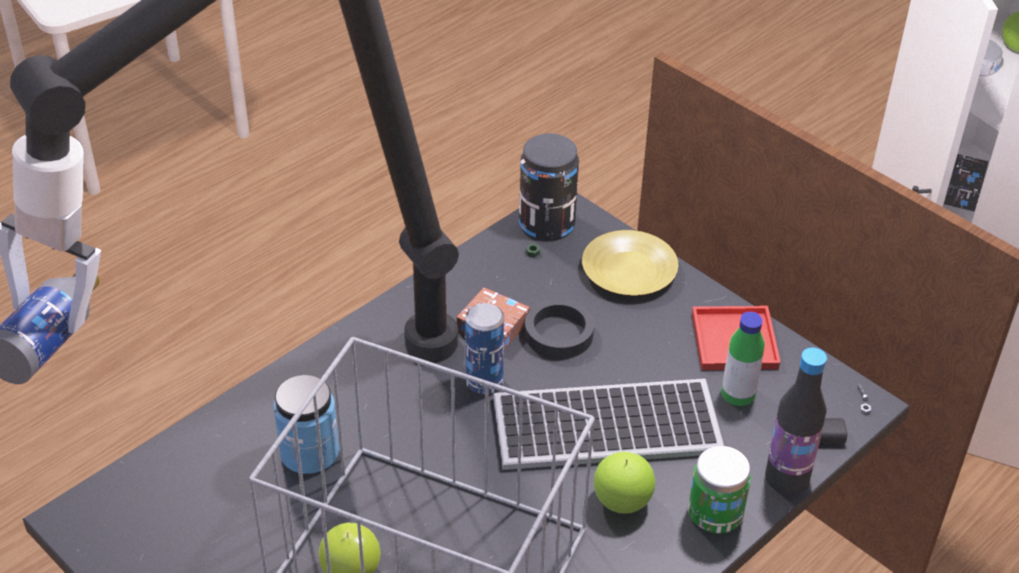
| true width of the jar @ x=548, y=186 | 0.09 m |
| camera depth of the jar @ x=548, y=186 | 2.26 m |
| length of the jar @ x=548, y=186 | 0.16 m |
